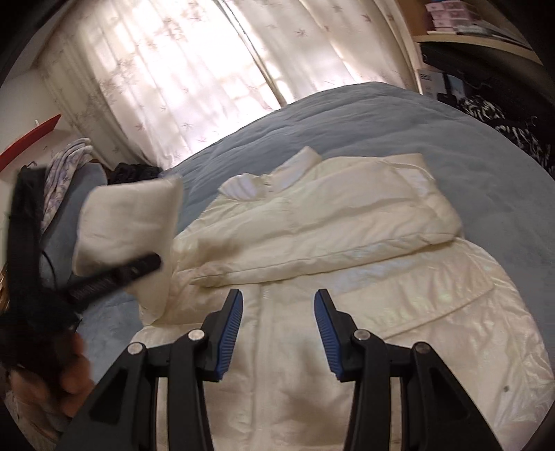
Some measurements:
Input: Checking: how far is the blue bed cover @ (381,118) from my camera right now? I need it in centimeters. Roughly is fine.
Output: 51 cm
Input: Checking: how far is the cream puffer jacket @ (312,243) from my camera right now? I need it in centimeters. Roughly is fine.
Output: 27 cm
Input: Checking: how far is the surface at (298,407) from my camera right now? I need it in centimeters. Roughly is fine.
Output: 15 cm
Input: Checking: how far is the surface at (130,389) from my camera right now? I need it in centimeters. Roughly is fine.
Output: 4 cm
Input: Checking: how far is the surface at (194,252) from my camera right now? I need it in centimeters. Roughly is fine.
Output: 38 cm
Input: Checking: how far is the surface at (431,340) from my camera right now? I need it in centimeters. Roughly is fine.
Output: 14 cm
